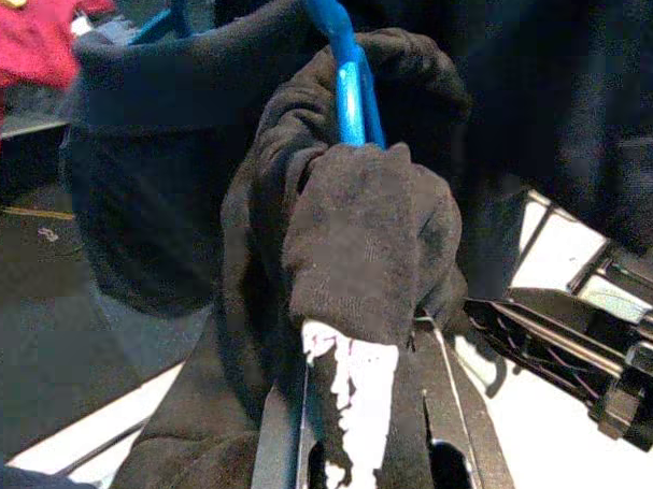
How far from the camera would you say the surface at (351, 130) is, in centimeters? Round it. 11
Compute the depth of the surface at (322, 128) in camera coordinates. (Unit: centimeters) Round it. 13
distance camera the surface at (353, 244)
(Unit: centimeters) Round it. 8
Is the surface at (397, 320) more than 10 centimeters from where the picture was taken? Nope
